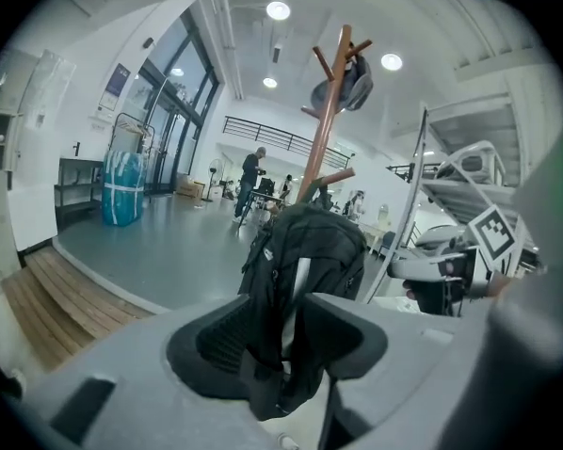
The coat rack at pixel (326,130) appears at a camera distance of 0.28 m.
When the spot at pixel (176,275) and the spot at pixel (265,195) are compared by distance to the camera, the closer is the spot at pixel (176,275).
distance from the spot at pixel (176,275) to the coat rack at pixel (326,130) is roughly 1.35 m
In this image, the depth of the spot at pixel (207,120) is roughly 4.20 m.
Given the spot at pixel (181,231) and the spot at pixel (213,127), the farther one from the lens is the spot at pixel (213,127).
